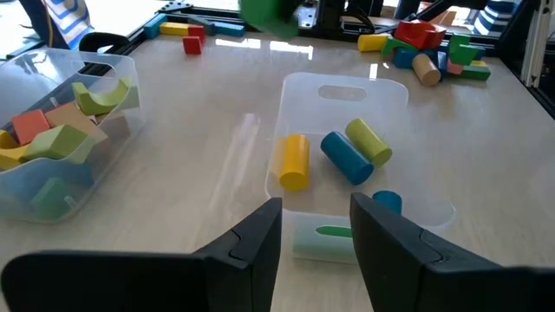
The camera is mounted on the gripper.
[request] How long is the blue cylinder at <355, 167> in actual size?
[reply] 66 millimeters
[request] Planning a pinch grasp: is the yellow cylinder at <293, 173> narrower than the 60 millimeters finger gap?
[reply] Yes
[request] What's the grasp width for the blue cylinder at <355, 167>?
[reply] 28 millimeters
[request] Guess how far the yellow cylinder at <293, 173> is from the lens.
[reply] 281 millimeters
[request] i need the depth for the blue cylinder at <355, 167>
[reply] 291 millimeters
